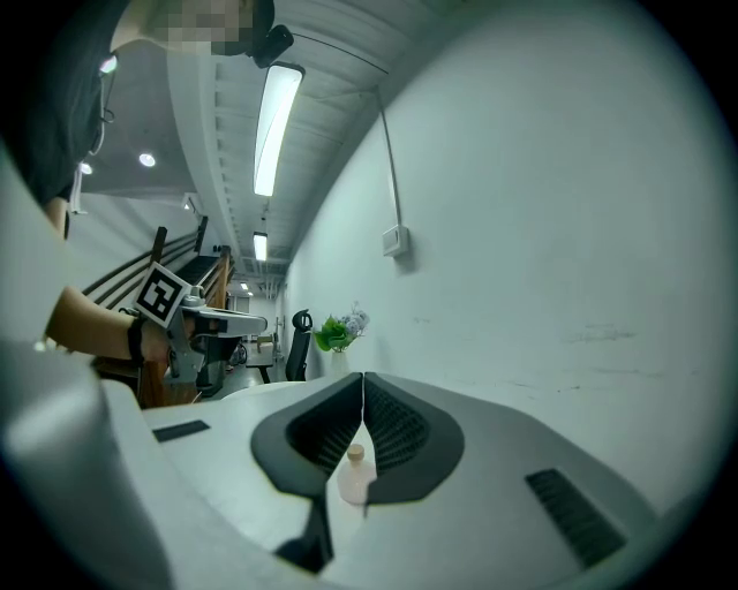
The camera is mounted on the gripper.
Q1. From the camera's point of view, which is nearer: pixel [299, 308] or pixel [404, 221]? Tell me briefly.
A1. Closer: pixel [404, 221]

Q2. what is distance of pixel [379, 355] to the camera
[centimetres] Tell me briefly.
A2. About 66.0 cm.

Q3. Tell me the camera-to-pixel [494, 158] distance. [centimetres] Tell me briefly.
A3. I'd estimate 29.9 cm.

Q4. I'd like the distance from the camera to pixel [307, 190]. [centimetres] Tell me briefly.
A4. Roughly 190.7 cm from the viewpoint.

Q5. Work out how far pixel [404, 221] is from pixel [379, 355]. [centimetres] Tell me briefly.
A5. Close to 50.6 cm.

